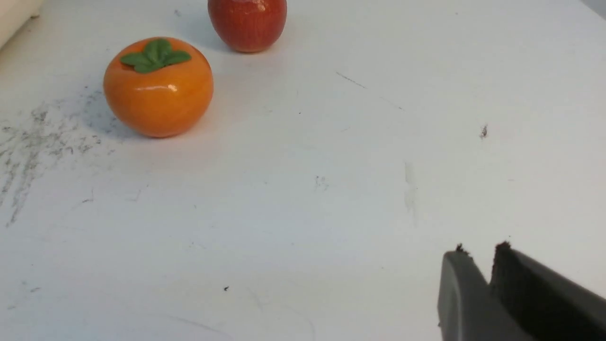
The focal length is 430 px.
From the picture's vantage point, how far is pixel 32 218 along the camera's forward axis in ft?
0.95

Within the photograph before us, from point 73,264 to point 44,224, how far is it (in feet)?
0.15

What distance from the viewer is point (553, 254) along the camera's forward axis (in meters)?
0.27

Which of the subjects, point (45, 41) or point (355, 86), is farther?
point (45, 41)

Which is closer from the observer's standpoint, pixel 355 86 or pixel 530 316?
pixel 530 316

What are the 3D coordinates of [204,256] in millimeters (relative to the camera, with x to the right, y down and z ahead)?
(-67, 49, 268)

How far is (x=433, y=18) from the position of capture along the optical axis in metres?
0.54

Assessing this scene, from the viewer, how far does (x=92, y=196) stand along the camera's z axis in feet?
1.00

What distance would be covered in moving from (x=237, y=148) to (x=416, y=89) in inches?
7.33

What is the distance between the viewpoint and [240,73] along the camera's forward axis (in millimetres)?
436

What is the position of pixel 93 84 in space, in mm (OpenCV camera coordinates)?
(-211, -91, 417)

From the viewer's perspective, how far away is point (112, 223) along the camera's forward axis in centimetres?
28.8

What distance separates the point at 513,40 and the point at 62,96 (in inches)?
18.84

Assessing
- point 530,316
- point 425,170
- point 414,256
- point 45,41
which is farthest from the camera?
point 45,41

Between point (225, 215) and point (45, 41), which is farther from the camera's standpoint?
point (45, 41)

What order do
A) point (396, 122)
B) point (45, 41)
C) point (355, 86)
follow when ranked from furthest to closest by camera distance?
point (45, 41) → point (355, 86) → point (396, 122)

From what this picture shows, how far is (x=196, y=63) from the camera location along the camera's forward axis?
0.34 metres

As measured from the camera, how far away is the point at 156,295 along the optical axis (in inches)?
9.77

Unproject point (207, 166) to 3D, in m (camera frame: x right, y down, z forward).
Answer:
(-0.081, -0.009, 0.331)

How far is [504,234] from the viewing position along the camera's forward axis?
285mm

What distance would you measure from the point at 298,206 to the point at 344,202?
33 mm

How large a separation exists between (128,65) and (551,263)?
0.33 m

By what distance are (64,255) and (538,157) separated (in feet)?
1.14
